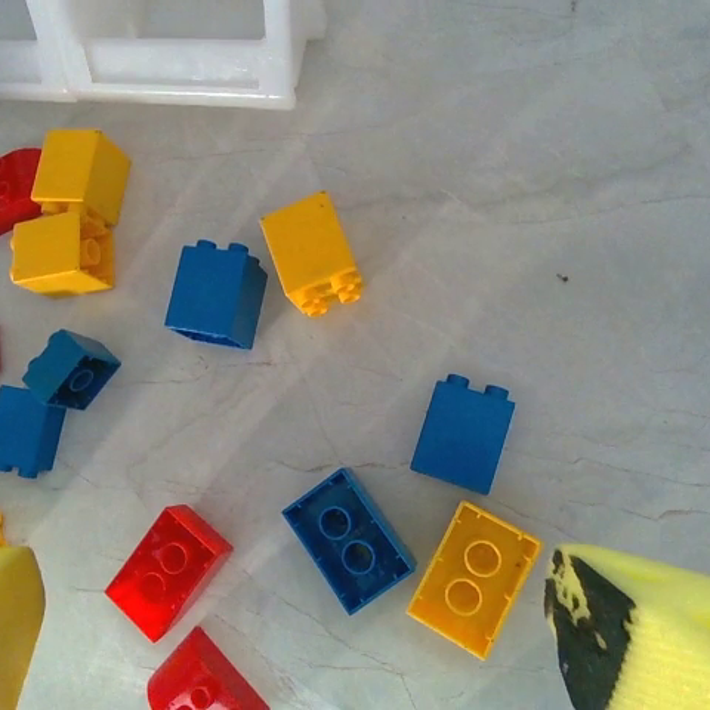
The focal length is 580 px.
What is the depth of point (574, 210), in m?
0.25
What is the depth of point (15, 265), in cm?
28.8
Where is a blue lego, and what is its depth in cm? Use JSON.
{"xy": [348, 537], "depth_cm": 23.3}
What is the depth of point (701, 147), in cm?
24.0
